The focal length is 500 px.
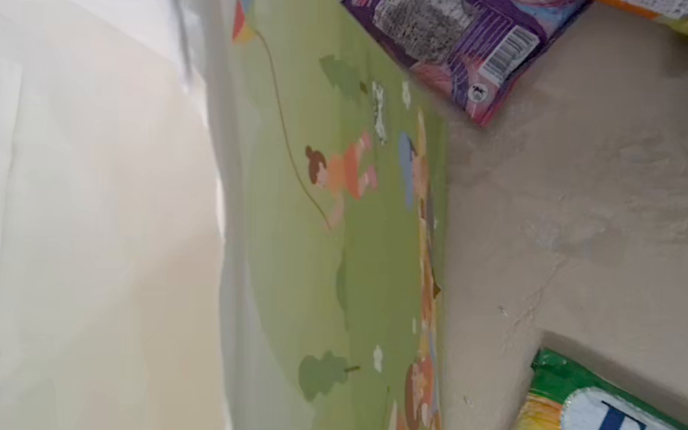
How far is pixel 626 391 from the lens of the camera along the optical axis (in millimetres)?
304

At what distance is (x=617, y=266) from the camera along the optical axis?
319 millimetres

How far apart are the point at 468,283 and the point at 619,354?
0.260 ft

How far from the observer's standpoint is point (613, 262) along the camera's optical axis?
320 millimetres

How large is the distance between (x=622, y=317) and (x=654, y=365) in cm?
2.5

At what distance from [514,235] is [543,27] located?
121mm

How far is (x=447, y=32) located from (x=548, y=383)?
7.96 inches

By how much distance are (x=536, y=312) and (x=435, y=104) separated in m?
0.139

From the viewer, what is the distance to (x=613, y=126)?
33.6 cm

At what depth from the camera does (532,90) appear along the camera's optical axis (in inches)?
13.90

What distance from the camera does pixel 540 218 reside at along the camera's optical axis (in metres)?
0.334

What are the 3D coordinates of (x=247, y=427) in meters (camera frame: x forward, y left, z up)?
(0.103, 0.021, -0.042)

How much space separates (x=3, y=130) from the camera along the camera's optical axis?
6.79 inches

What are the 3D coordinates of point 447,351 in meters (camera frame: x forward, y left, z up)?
(0.329, -0.058, -0.078)

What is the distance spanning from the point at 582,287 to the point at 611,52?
0.136 meters

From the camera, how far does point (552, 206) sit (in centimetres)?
33.4

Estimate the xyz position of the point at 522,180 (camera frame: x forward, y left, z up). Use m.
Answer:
(0.341, -0.103, 0.020)

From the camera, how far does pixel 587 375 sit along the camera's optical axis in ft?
0.962
